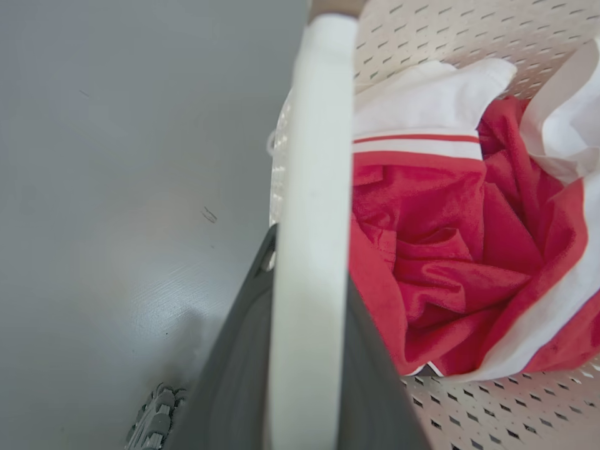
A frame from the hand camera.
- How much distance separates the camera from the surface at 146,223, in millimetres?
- 323 mm.
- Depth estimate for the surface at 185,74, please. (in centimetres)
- 30.4 cm.
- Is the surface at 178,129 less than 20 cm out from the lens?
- No.
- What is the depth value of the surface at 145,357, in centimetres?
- 34.4 cm.
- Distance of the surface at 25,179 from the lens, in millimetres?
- 295 mm.
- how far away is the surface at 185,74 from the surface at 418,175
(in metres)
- 0.263 m.
